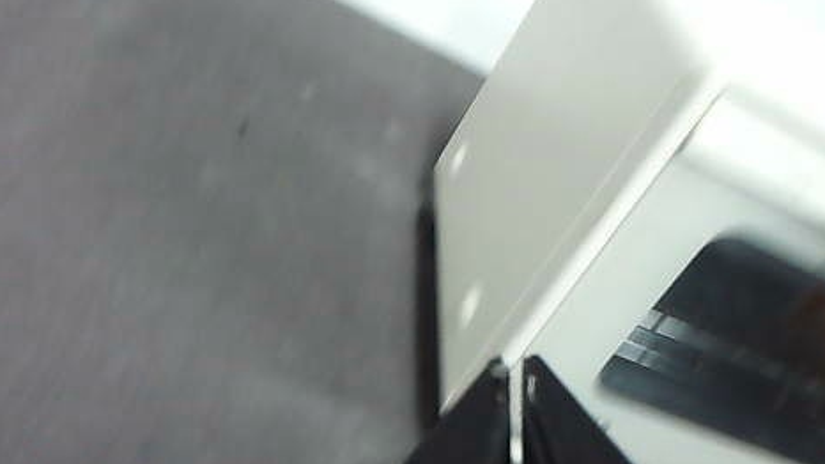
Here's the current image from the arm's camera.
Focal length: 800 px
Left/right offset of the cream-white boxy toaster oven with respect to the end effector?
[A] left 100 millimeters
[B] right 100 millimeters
[B]
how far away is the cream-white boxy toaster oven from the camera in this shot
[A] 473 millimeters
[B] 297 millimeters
[B]
